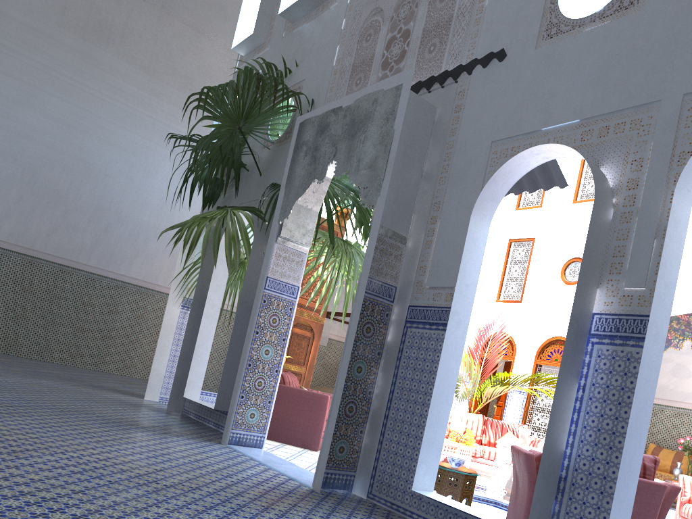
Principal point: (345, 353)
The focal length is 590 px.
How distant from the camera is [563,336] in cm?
779

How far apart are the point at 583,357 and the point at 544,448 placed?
0.42 meters

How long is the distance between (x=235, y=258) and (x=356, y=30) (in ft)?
6.41

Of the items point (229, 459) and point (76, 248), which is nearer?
point (229, 459)

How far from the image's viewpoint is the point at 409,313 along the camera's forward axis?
3316mm

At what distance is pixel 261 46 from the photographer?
5.84 m

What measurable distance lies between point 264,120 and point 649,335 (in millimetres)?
4279

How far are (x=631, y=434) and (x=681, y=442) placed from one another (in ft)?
20.3

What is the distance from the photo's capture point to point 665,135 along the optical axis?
234 cm

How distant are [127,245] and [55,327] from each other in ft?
4.93

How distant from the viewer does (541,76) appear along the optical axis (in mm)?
2904

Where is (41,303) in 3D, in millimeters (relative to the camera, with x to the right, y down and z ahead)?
(-4048, -664, 7870)

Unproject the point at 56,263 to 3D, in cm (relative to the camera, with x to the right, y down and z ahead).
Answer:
(-388, -119, 794)

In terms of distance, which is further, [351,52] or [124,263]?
[124,263]

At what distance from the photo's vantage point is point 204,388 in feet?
30.7

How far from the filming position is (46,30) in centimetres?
762

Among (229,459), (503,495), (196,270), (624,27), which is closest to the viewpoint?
(624,27)

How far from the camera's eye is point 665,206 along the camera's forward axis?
228cm

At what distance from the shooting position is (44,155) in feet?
25.4

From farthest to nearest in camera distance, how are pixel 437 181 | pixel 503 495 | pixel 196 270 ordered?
pixel 196 270
pixel 503 495
pixel 437 181

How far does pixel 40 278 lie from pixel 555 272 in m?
6.92

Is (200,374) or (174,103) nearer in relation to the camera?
(200,374)

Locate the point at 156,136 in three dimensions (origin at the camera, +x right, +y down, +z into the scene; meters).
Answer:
(-2.74, -3.13, 8.55)
